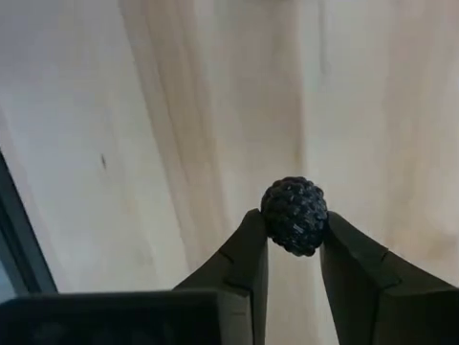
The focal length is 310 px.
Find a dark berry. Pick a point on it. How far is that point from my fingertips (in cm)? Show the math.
Where the fingertips would meet: pixel (300, 224), depth: about 10.9 cm
Dark berry: pixel (294, 216), depth: about 9.4 cm
Ahead = object depth - fingertip depth = 9.4 - 10.9 = -1.5 cm
Right of the fingertips: about -0.3 cm
Down from the fingertips: about -0.5 cm
Total distance = sqrt(ahead^2 + right^2 + down^2) = sqrt((-1.5)^2 + (-0.3)^2 + (-0.5)^2) = 1.6 cm
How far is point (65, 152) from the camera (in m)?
0.144
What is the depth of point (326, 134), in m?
0.156
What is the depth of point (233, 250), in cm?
7.6
